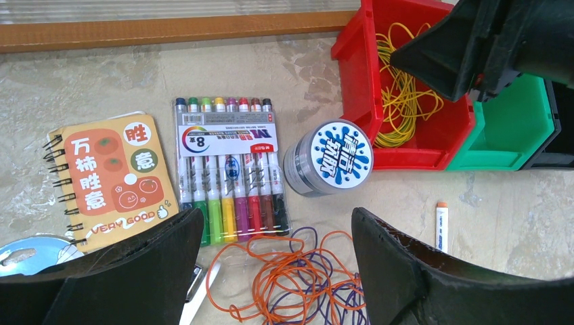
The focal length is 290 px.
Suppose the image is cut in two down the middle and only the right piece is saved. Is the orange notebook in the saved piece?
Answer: No
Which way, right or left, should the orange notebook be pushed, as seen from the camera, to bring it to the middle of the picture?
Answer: Right
